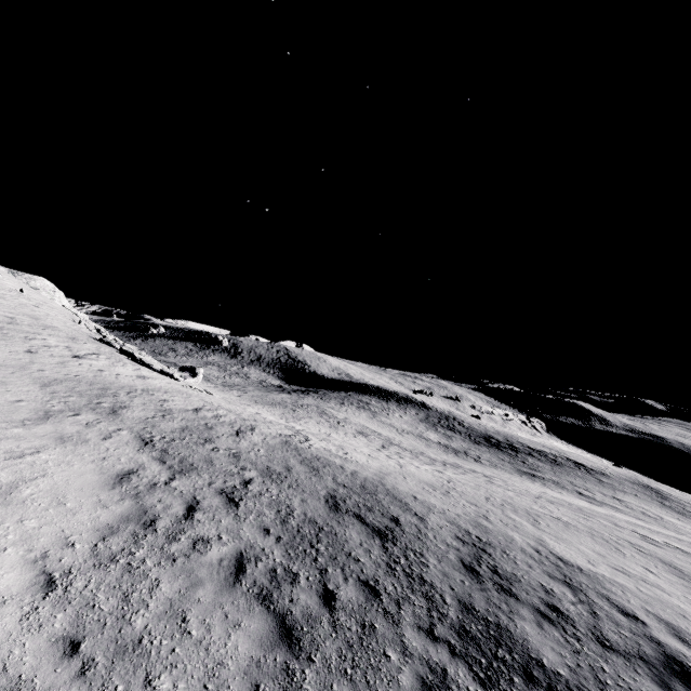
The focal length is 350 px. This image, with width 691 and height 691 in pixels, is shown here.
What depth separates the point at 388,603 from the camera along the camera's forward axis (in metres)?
7.05

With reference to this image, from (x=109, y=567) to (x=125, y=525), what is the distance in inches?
48.9

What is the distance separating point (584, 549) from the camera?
12.0 m

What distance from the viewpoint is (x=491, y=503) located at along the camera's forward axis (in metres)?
15.2

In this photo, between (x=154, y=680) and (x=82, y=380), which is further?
(x=82, y=380)

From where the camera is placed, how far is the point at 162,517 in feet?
26.0

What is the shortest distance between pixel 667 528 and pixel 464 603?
3842cm

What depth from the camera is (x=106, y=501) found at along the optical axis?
25.9 ft

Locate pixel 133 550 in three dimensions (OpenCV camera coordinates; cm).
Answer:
(-413, 403, 673)

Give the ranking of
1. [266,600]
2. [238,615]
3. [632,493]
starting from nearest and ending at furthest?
[238,615] → [266,600] → [632,493]

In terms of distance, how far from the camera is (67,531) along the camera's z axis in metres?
6.69

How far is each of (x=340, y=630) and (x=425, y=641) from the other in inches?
63.7

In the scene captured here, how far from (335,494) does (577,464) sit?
198 feet

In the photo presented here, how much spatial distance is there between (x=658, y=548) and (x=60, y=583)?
2105 centimetres

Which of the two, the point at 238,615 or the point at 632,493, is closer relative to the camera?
the point at 238,615

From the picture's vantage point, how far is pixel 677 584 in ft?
36.2

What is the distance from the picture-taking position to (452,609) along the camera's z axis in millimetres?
7304

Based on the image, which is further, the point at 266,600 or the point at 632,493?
the point at 632,493

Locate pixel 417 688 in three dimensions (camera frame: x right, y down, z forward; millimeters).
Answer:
(1149, 5452, 5467)

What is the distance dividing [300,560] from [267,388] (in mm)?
66933

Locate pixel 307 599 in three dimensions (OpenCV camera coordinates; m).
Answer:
(-0.73, 4.95, 6.69)

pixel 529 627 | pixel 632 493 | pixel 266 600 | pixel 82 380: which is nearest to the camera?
pixel 266 600

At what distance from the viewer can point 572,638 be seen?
283 inches
